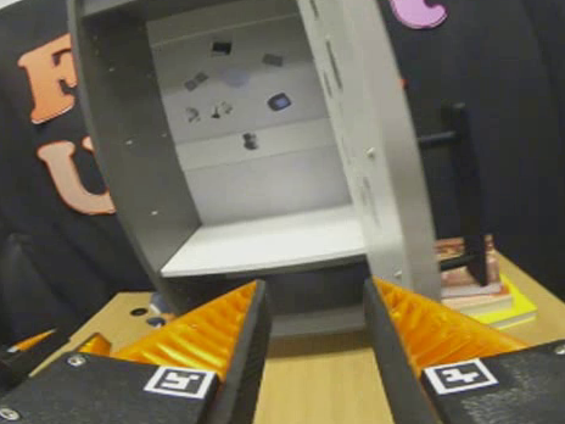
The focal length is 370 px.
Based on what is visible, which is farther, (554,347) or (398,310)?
(398,310)

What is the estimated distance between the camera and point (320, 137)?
88.9 cm

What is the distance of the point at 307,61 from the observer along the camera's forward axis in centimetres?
81.4

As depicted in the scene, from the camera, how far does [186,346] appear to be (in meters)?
0.104

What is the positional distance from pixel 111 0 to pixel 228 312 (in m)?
0.642

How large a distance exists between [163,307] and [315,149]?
58.6 cm

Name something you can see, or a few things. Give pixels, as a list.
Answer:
- dark bar handle (463, 190)

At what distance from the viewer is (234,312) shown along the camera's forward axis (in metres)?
0.129

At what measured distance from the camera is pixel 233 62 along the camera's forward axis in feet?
2.673

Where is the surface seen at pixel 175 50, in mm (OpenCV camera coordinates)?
(-271, -437, 798)

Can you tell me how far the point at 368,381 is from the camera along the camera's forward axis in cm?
62.7

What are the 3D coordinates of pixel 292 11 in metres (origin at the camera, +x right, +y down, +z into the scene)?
(0.019, -0.538, 0.762)

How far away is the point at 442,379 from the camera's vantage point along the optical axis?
0.236ft

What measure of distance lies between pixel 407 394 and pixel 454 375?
0.014m

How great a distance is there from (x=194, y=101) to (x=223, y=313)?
0.828 m

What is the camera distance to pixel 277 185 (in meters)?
0.940

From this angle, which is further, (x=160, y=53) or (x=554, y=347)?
(x=160, y=53)

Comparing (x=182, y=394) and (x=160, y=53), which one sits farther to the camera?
(x=160, y=53)
